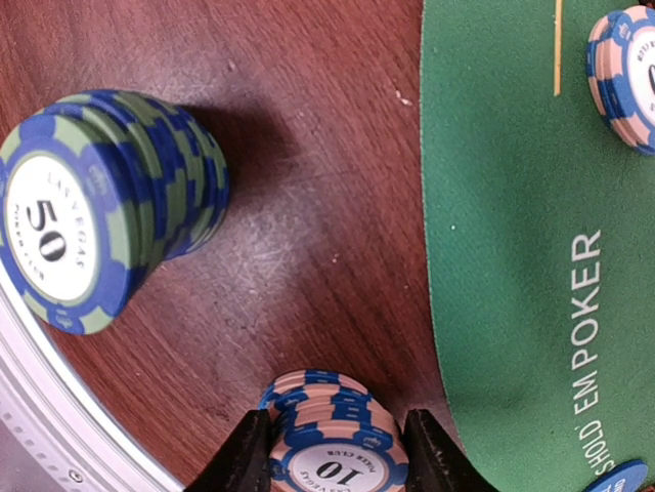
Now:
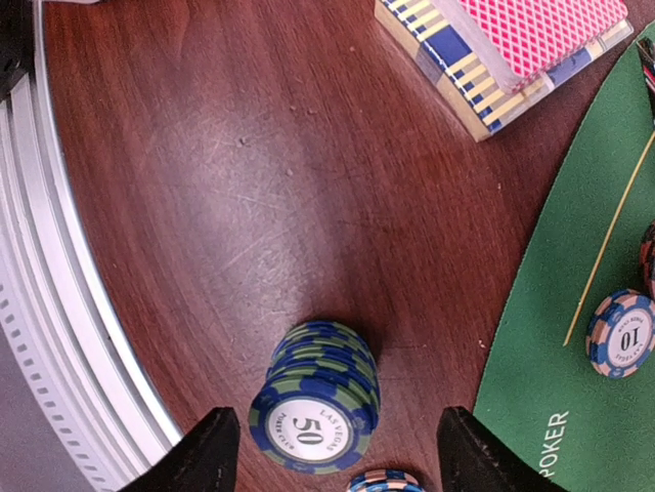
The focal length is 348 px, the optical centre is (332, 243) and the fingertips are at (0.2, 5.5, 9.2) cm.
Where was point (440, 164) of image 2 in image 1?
out of view
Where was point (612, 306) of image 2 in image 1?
[611, 21]
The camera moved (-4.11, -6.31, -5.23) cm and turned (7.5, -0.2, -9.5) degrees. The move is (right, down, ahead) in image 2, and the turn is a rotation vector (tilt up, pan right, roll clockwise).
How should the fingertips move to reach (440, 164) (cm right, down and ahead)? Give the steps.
In image 1: out of view, so can't triangulate
Estimated depth ≈ 12.4 cm
Right of the camera ≈ 4.0 cm
Down from the camera ≈ -3.0 cm
From the fingertips = (right, down, depth) - fingertips = (4.0, -3.0, 12.4) - (0.2, 5.5, 9.2) = (3.8, -8.5, 3.2) cm
Between the fingers? no
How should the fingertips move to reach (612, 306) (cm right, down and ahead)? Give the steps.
In image 1: (611, 21)
Lens distortion: too large to triangulate
Estimated depth ≈ 11.3 cm
Right of the camera ≈ 11.9 cm
Down from the camera ≈ 2.7 cm
From the fingertips = (right, down, depth) - fingertips = (11.9, 2.7, 11.3) - (0.2, 5.5, 9.2) = (11.7, -2.8, 2.1) cm
Between the fingers? no
